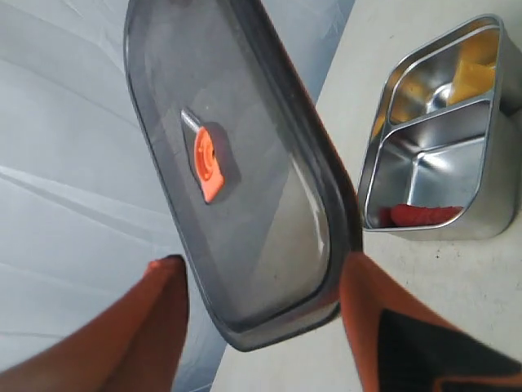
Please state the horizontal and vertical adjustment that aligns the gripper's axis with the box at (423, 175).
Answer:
Right: 18.1 centimetres, then down: 8.5 centimetres
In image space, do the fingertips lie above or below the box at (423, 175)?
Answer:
Below
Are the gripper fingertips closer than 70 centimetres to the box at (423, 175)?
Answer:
Yes
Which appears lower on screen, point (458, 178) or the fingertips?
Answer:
The fingertips
